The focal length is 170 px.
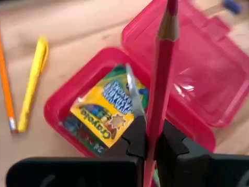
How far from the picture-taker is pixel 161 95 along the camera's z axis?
0.216 feet

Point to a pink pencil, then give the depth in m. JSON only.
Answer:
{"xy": [162, 67], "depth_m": 0.061}

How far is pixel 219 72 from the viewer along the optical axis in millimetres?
313

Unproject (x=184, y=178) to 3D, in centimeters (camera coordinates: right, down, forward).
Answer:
(1.8, 2.5, 4.8)

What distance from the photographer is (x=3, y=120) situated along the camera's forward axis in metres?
0.22

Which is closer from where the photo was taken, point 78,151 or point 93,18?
point 78,151

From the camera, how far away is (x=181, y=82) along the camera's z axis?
284 millimetres

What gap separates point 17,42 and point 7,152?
0.483 feet

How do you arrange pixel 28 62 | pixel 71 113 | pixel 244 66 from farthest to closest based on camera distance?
pixel 244 66, pixel 28 62, pixel 71 113

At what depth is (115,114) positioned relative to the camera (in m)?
0.22

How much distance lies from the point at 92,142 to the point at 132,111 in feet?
0.21

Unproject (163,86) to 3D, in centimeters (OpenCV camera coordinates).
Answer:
(1.5, -0.2, 6.4)

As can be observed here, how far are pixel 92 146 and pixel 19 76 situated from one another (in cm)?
13.6

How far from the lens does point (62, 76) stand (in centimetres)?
24.8

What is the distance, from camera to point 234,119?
296mm

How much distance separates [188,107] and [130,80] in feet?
0.32

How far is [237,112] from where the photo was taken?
300mm

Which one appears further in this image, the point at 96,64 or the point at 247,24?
the point at 247,24
